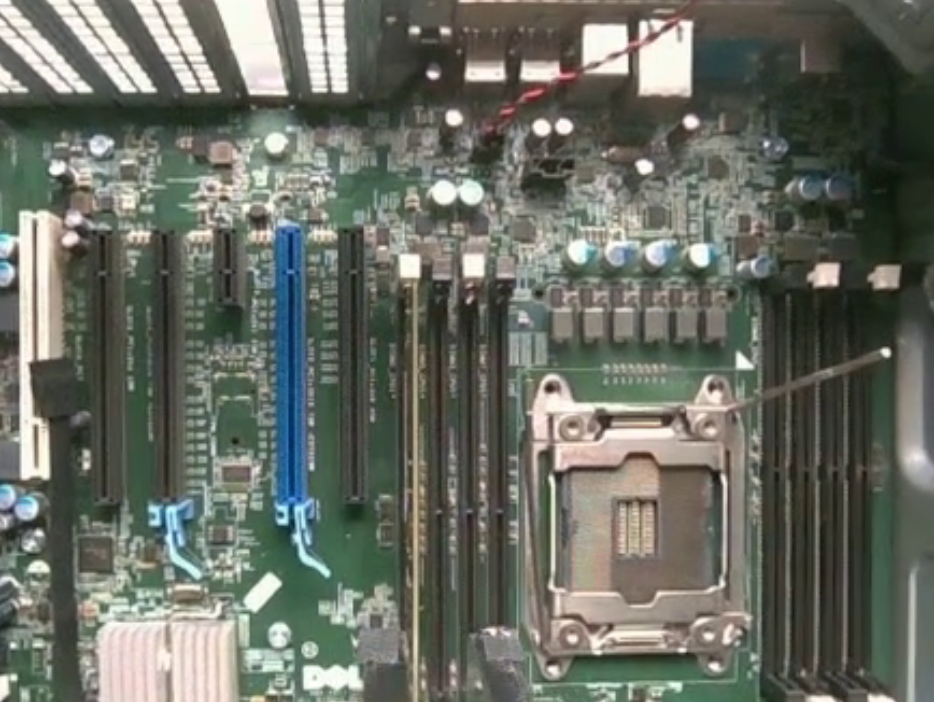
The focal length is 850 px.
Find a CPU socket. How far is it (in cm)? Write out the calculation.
Location: (633, 515)
Endpoints: (632, 405), (638, 653)
Size in the image = √((638 - 632)² + (653 - 405)²) = 248 px
True size ≈ 8.3 cm
Depth = focal length × true size / size in the image = 850 × 8.3 / 248 = 28.4 cm
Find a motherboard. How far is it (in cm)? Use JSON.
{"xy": [427, 369], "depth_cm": 28.5}
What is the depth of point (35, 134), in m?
0.283
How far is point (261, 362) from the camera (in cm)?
28.6
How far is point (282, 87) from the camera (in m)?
0.270
